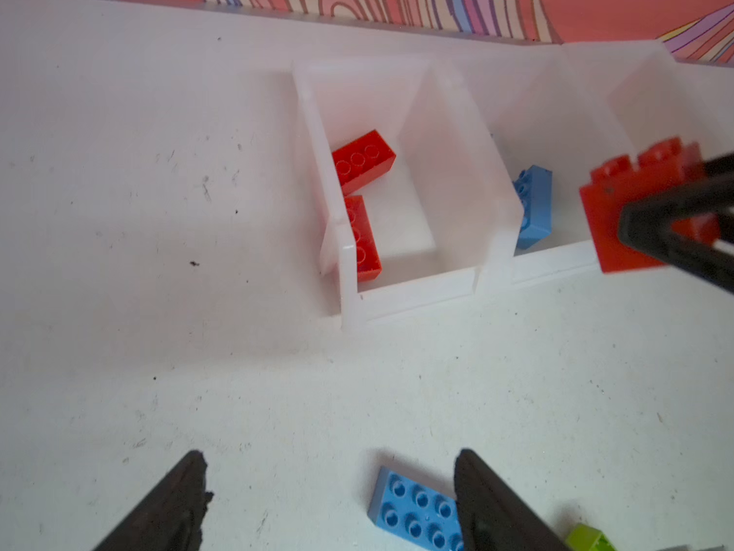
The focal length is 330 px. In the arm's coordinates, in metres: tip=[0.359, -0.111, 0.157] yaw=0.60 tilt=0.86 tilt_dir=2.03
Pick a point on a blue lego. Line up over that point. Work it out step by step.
Blue lego: pixel (410, 510)
Going straight down, the gripper lands at: (292, 446)
Error right in the image ≈ 0.075 m
Error up in the image ≈ -0.036 m
Image right, in the arm's axes = (cos(yaw), sin(yaw)) = (cos(0.60), sin(0.60)) = (0.825, 0.565)
Image up, in the arm's axes = (-sin(yaw), cos(yaw)) = (-0.565, 0.825)
Move = error right × image right + error up × image up = 0.075 × (0.825, 0.565) + (-0.036) × (-0.565, 0.825) = (0.082, 0.013) m
New position = tip + move = (0.359, -0.111) + (0.082, 0.013) = (0.441, -0.098) m
Distance to move = √(0.082² + 0.013²) = 0.083 m
Lined up to begin with (within 0.02 m)? 0.083 ≥ 0.02, so no
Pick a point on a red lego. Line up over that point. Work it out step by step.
Red lego: pixel (364, 158)
Going straight down, the gripper lands at: (292, 446)
Error right in the image ≈ 0.051 m
Error up in the image ≈ 0.213 m
Image right, in the arm's axes = (cos(yaw), sin(yaw)) = (cos(0.60), sin(0.60)) = (0.825, 0.565)
Image up, in the arm's axes = (-sin(yaw), cos(yaw)) = (-0.565, 0.825)
Move = error right × image right + error up × image up = 0.051 × (0.825, 0.565) + 0.213 × (-0.565, 0.825) = (-0.078, 0.205) m
New position = tip + move = (0.359, -0.111) + (-0.078, 0.205) = (0.281, 0.094) m
Distance to move = √((-0.078)² + 0.205²) = 0.219 m
Lined up to begin with (within 0.02 m)? 0.219 ≥ 0.02, so no
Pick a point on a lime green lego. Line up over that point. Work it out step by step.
Lime green lego: pixel (592, 547)
Going straight down, the gripper lands at: (292, 446)
Error right in the image ≈ 0.198 m
Error up in the image ≈ -0.059 m
Image right, in the arm's axes = (cos(yaw), sin(yaw)) = (cos(0.60), sin(0.60)) = (0.825, 0.565)
Image up, in the arm's axes = (-sin(yaw), cos(yaw)) = (-0.565, 0.825)
Move = error right × image right + error up × image up = 0.198 × (0.825, 0.565) + (-0.059) × (-0.565, 0.825) = (0.197, 0.063) m
New position = tip + move = (0.359, -0.111) + (0.197, 0.063) = (0.556, -0.048) m
Distance to move = √(0.197² + 0.063²) = 0.207 m
Lined up to begin with (within 0.02 m)? 0.207 ≥ 0.02, so no
